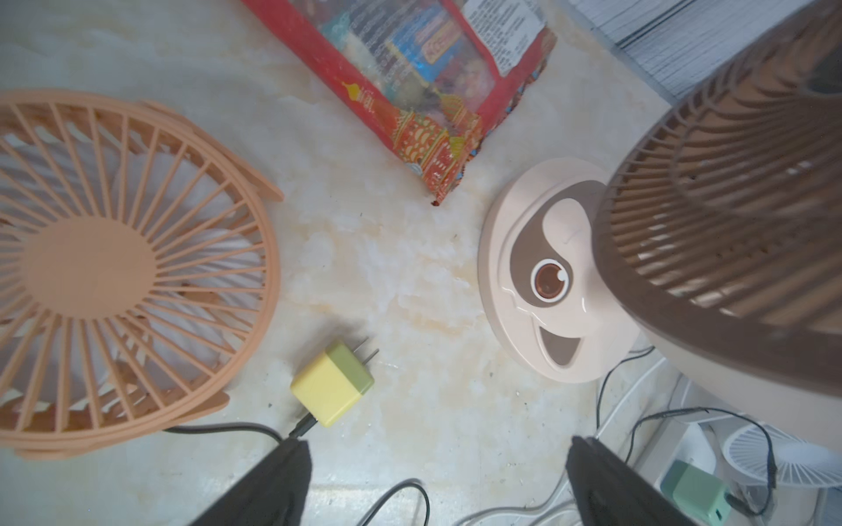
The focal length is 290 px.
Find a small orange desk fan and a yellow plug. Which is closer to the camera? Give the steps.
Small orange desk fan: at (91, 273), depth ≈ 14.2 cm
Yellow plug: at (332, 387), depth ≈ 19.9 cm
Comparison: 14.2 < 19.9
Answer: small orange desk fan
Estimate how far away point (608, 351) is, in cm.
29.8
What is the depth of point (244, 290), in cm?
17.7
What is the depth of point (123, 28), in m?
0.180
